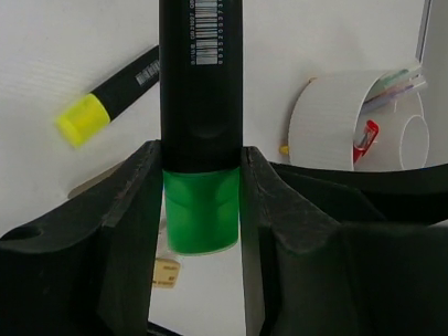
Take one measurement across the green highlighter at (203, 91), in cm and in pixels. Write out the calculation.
Actual size ≈ 2.5 cm
Endpoints: (160, 91), (242, 91)
Size in pixels = 242 - 160 = 82 px
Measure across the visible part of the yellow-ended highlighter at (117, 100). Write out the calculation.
Actual size ≈ 2.5 cm
Endpoints: (104, 83), (125, 110)
Size in pixels = √((125 - 104)² + (110 - 83)²) = 34 px
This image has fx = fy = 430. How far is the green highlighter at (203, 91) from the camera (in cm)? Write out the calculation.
Depth = focal length × actual size / size in pixels = 430 × 2.5 / 82 = 13.1 cm
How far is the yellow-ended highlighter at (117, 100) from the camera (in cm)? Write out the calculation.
Depth = focal length × actual size / size in pixels = 430 × 2.5 / 34 = 31.6 cm
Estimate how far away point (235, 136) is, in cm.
13.8
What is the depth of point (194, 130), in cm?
13.3
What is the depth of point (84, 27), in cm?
31.6
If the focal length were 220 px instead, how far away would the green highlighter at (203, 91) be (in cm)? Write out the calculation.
Depth = focal length × actual size / size in pixels = 220 × 2.5 / 82 = 6.7 cm
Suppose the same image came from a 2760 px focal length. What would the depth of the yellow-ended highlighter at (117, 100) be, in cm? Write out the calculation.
Depth = focal length × actual size / size in pixels = 2760 × 2.5 / 34 = 202.9 cm
